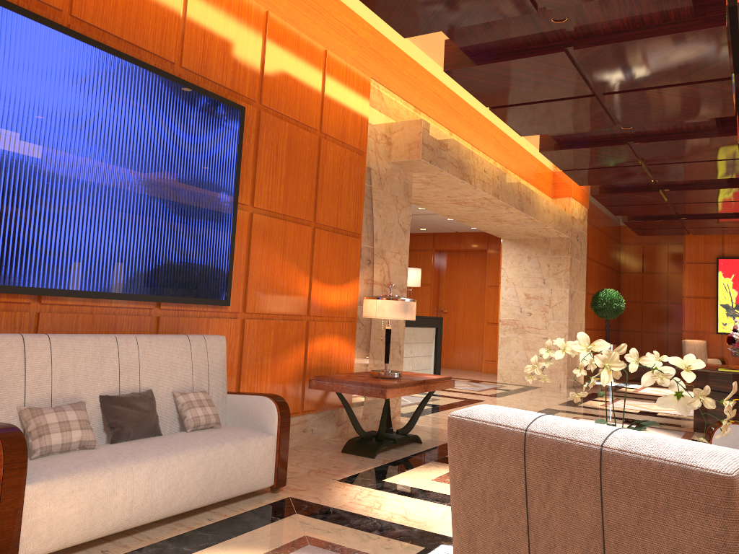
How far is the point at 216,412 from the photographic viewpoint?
3.83 m

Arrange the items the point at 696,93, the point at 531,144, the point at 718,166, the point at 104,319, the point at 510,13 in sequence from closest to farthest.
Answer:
the point at 104,319, the point at 510,13, the point at 696,93, the point at 718,166, the point at 531,144

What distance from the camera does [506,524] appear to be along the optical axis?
3.80 feet

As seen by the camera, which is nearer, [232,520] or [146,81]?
[232,520]

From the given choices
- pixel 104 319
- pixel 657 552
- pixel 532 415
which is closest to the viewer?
pixel 657 552

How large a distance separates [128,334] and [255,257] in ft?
4.53

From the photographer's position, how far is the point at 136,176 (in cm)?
386

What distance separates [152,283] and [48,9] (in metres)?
1.64

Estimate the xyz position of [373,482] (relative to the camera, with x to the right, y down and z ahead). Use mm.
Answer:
(27, 1564, 4331)

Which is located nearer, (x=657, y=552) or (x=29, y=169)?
(x=657, y=552)

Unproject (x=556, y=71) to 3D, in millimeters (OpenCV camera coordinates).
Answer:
(1602, -1537, 5469)

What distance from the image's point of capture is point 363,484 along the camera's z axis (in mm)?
4261

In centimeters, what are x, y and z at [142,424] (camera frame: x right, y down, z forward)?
(-121, 92, 340)

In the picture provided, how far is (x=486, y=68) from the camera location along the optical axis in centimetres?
549

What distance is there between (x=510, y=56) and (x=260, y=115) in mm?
2114

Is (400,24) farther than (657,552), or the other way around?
(400,24)

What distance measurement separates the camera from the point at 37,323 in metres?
3.39

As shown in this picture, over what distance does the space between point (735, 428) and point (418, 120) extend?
404 centimetres

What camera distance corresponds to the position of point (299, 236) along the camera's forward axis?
532cm

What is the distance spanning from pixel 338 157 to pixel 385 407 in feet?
7.41

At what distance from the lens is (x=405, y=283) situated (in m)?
7.00

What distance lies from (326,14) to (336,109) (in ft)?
2.75

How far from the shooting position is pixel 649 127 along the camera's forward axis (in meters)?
7.13
